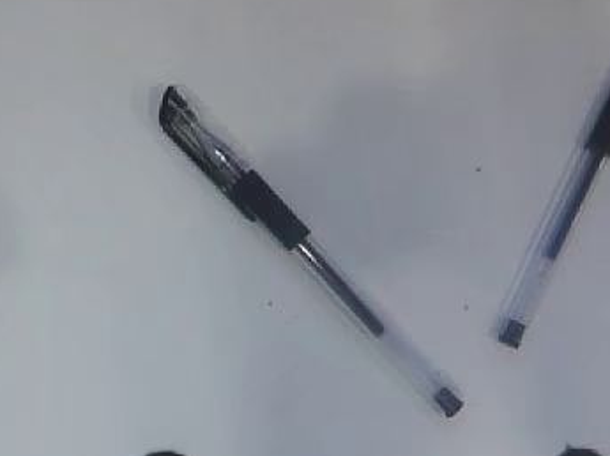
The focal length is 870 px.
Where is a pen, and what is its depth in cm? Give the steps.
Position in the image: (246, 190)
Edge pixels: (163, 101), (454, 414)
Apparent span = sqrt((454 - 163)^2 + (414 - 101)^2) = 427 px
Real span ≈ 15.0 cm
Distance from the camera = focal length * real span / apparent span = 870 * 15.0 / 427 = 30.6 cm
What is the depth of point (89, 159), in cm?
29.5
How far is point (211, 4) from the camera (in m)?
0.307
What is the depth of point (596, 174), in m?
0.335
